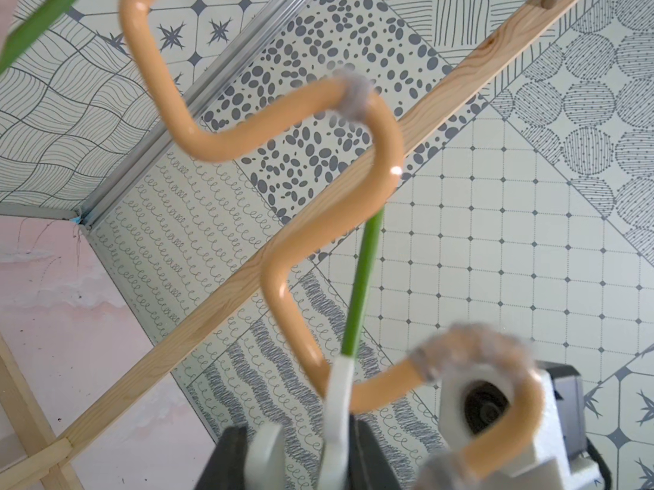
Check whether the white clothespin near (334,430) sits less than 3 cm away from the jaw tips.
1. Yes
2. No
1

